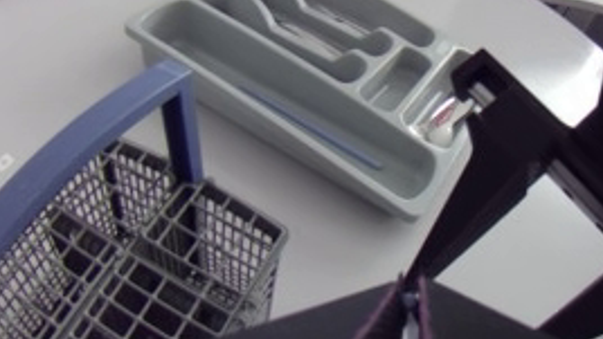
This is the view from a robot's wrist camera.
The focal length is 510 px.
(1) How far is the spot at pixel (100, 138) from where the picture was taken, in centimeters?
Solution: 19.4 cm, roughly.
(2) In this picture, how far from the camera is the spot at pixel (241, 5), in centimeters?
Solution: That's 59.1 cm.
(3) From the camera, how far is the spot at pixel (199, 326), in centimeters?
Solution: Close to 25.0 cm.
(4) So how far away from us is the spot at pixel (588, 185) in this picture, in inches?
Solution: Maybe 6.6 in.
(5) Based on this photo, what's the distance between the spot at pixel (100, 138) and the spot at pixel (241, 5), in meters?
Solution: The distance is about 0.437 m.
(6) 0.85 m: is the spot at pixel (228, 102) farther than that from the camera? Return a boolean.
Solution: False
